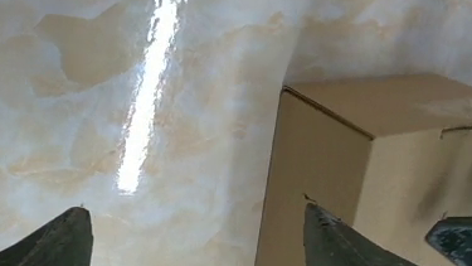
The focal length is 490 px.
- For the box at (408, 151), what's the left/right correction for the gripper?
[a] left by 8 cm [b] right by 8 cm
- [b]
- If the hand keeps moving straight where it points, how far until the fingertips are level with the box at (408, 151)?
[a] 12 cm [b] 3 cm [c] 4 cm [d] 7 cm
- [c]
